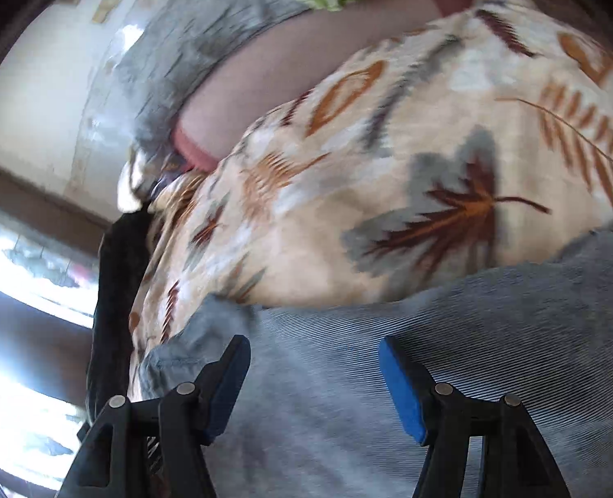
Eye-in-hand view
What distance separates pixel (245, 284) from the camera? 10.7 inches
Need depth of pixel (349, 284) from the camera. 7.0 inches
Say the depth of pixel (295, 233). 8.7 inches
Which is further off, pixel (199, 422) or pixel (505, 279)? Pixel (505, 279)
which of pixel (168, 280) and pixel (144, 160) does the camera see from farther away Pixel (144, 160)
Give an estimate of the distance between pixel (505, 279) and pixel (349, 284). 4.3 inches
